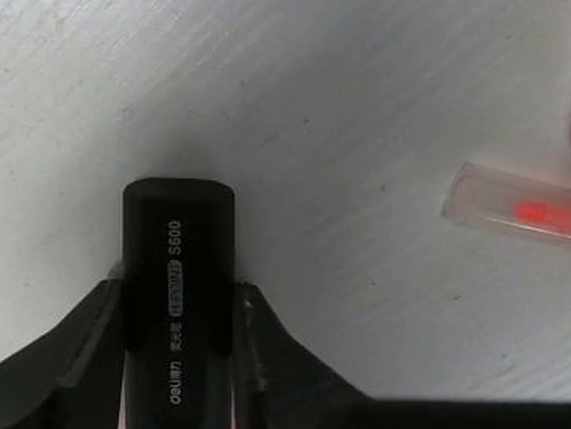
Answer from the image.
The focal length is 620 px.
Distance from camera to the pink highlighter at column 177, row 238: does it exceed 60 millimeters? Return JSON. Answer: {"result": true}
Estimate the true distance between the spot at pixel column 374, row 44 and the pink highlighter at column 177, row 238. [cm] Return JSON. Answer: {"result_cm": 5.6}
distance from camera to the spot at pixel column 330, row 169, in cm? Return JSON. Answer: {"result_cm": 13.7}
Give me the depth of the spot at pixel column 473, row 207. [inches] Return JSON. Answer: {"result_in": 5.5}
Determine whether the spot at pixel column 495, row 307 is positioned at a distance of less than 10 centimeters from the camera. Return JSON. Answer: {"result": false}
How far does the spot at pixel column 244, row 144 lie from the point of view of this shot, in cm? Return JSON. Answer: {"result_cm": 13.2}
